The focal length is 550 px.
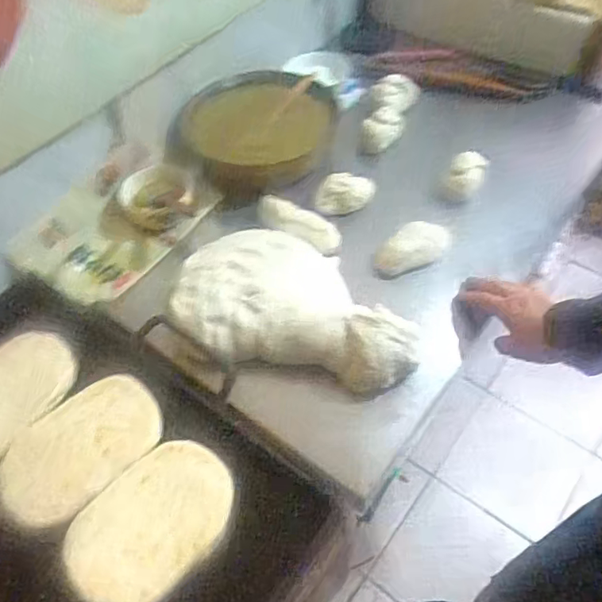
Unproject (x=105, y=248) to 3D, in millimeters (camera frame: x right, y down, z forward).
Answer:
(-307, -83, 866)

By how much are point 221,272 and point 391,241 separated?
24.9 cm

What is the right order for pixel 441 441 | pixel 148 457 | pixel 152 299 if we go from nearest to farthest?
pixel 148 457
pixel 152 299
pixel 441 441

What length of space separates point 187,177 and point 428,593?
3.584 feet

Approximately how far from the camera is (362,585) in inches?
51.10

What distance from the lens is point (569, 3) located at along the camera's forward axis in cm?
100.2

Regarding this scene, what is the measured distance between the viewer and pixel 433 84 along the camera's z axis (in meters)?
1.100

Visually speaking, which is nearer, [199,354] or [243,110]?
[199,354]

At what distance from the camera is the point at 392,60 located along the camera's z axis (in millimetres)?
1177

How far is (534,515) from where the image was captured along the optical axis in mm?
1437

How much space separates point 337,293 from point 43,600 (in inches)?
22.67

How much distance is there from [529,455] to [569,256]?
2.677 ft

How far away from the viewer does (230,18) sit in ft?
3.696

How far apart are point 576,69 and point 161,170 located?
2.645 feet

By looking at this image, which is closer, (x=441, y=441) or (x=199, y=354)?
(x=199, y=354)

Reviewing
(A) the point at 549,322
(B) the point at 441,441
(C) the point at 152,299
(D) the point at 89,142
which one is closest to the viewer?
(A) the point at 549,322

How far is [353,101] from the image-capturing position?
3.510ft

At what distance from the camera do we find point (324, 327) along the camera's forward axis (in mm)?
676

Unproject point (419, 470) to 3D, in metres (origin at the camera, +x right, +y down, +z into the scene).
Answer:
(0.317, 0.453, 1.468)

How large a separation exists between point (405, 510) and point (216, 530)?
1.032 meters

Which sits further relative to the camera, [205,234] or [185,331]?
[205,234]

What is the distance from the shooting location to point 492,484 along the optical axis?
1.472 meters

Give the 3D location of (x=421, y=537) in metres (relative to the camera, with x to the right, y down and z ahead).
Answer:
(0.302, 0.594, 1.378)
